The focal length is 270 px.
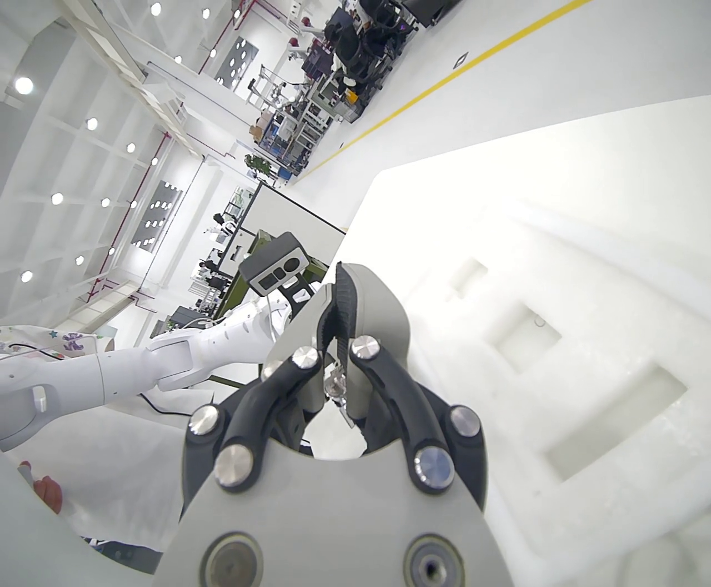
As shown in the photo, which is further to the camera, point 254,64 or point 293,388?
point 254,64

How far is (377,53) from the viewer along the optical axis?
3.491m

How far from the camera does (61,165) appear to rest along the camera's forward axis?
151.51 inches

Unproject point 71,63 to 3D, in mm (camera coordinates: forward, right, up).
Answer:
(3183, -3730, 2984)

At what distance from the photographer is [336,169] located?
3.685 meters

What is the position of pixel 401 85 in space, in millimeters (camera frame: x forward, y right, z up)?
(2839, 618, 2165)

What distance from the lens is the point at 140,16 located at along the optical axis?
3.543 meters

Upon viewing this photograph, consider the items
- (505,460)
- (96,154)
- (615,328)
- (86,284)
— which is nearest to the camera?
(615,328)

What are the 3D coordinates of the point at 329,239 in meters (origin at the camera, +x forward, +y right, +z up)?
(1.791, -0.115, 0.279)

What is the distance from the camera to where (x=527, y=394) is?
198mm

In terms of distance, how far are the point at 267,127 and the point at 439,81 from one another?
4.326 meters

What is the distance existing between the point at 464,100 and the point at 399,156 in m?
0.632

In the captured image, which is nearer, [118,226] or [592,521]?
[592,521]

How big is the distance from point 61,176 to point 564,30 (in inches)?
247.21

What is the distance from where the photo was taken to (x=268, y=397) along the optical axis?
2.84 inches

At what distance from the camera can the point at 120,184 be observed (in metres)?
5.432

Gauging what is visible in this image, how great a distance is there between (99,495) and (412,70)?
3740 mm

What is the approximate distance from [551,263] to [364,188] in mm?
2493

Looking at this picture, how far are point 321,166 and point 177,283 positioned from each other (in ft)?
14.009

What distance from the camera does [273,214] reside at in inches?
68.40

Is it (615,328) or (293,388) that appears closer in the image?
(293,388)

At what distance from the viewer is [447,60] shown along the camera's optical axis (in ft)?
6.827

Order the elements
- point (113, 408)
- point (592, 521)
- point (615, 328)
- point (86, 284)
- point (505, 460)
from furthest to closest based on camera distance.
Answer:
point (86, 284) > point (113, 408) > point (505, 460) > point (615, 328) > point (592, 521)
